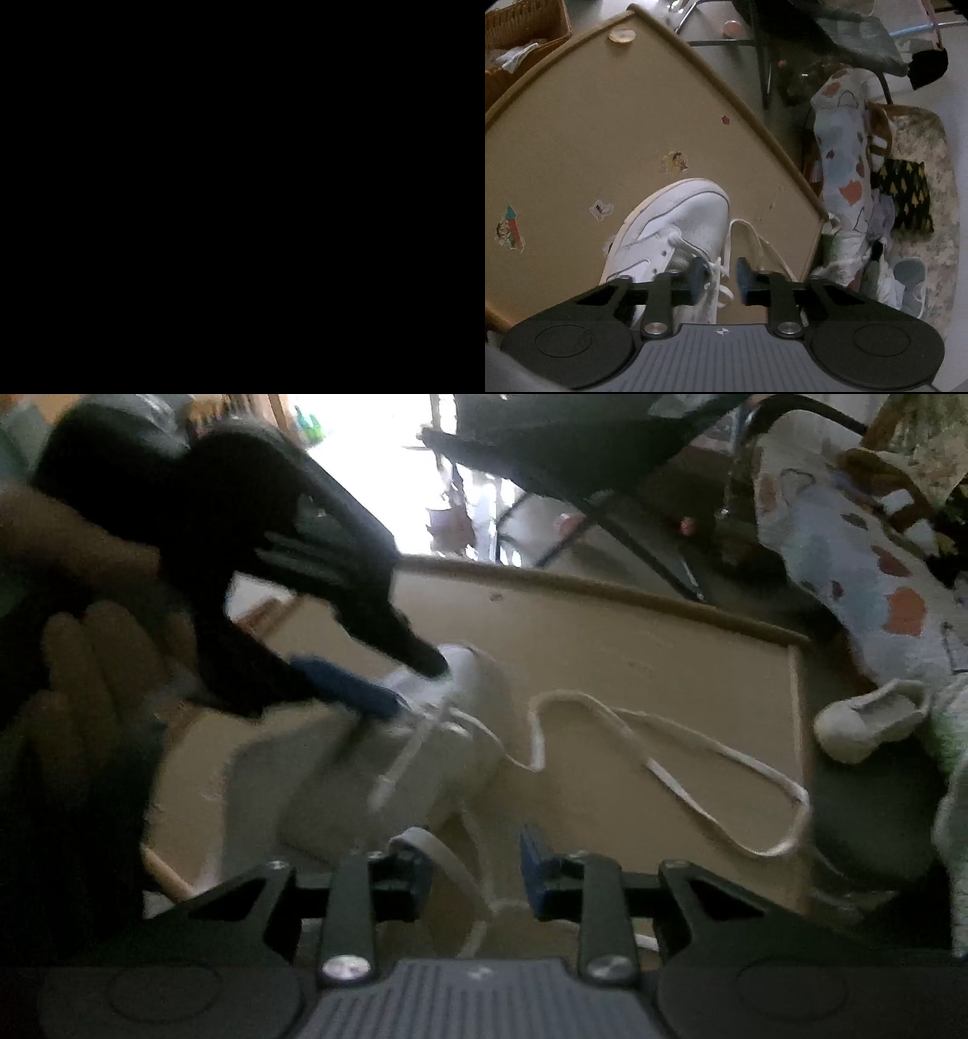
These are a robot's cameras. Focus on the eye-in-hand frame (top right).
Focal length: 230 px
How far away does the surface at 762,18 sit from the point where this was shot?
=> around 538 mm
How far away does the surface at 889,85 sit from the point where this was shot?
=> around 1272 mm
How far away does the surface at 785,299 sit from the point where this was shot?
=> around 78 mm
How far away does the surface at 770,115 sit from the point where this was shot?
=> around 1038 mm
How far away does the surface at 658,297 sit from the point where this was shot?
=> around 78 mm
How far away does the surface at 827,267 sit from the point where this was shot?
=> around 692 mm
